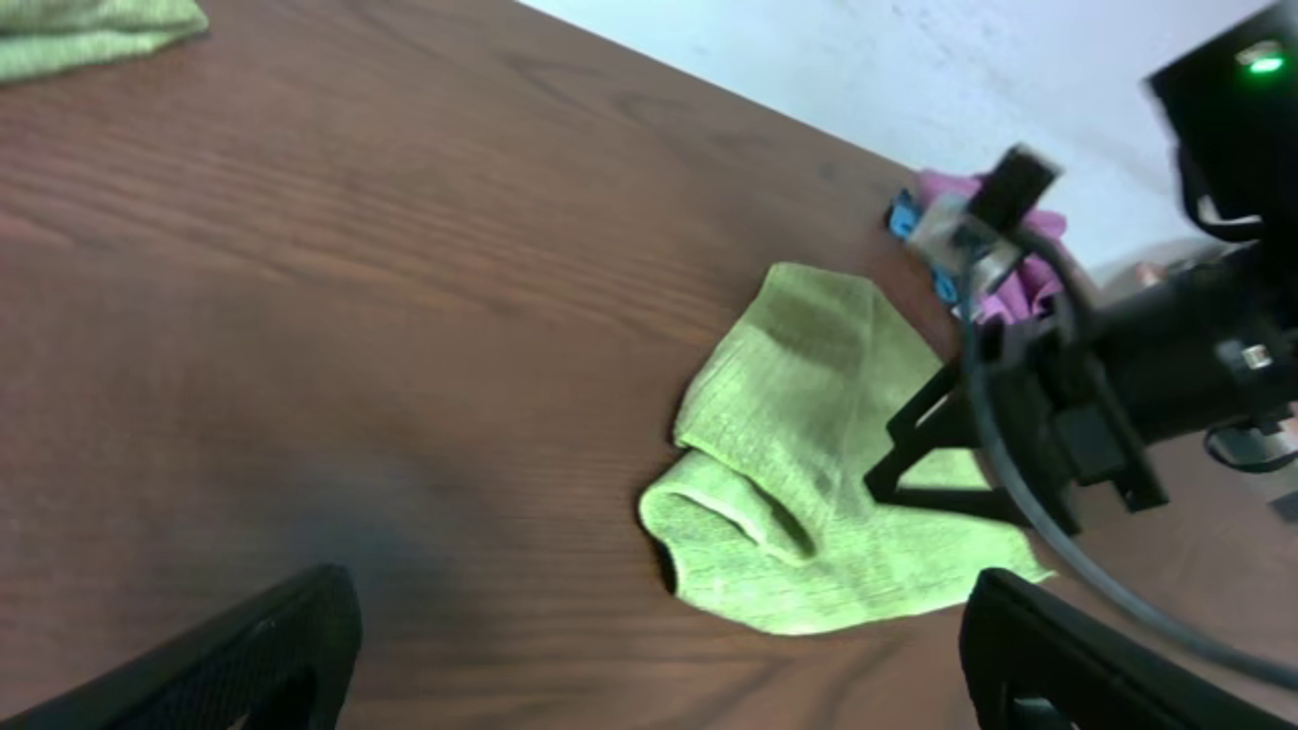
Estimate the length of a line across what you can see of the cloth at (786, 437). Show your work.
Actual span: about 18.4 cm
Edges: (732, 331), (879, 619)
Apparent span = sqrt((879 - 732)^2 + (619 - 331)^2) = 323 px
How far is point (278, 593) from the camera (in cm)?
8.0
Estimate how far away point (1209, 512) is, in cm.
66.9
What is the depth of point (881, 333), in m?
0.518
